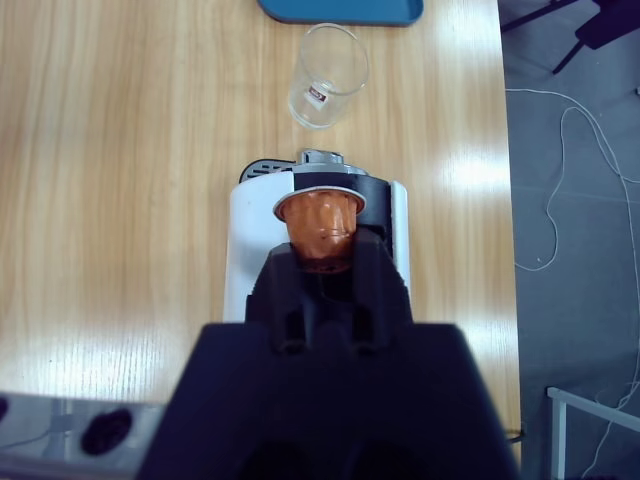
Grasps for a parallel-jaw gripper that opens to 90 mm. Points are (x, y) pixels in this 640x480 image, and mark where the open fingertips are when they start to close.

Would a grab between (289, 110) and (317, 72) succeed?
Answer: Yes

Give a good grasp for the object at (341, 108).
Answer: [[284, 62], [347, 119]]

